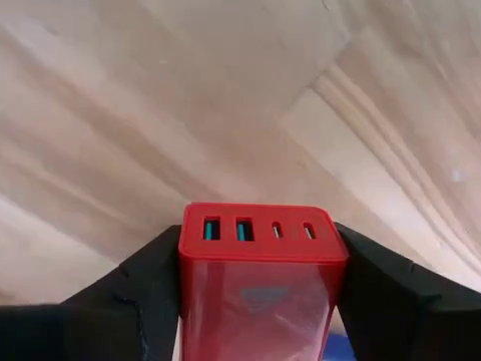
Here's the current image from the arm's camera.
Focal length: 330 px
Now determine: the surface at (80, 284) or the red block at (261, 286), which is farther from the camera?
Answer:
the surface at (80, 284)
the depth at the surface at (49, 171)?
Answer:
12.1 centimeters
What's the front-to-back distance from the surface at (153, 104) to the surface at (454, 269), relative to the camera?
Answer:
6.1 centimeters
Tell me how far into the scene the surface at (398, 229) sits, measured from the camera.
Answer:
15.8 centimeters
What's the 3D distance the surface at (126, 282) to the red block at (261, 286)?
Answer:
3.4 centimeters
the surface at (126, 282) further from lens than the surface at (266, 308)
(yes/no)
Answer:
no
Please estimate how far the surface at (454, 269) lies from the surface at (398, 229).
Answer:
5.0 centimeters
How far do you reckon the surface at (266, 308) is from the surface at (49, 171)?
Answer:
9.5 centimeters
